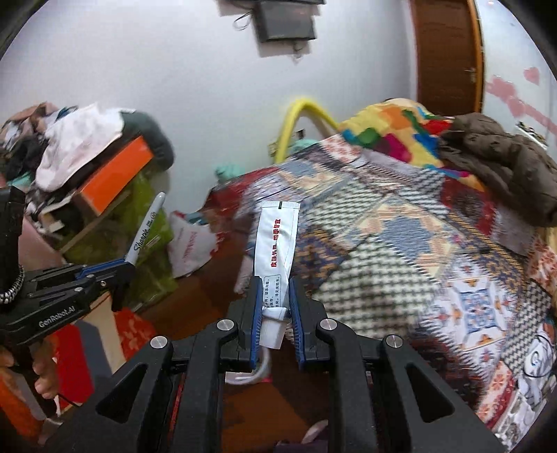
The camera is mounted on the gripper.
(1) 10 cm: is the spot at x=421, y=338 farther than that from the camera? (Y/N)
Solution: Y
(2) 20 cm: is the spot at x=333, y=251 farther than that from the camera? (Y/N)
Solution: Y
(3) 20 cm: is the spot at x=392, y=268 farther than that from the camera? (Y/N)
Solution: Y
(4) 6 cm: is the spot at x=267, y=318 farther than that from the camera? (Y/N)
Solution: Y
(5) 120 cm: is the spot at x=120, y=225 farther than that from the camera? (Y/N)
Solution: N
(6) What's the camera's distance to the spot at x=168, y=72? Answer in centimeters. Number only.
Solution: 75.0
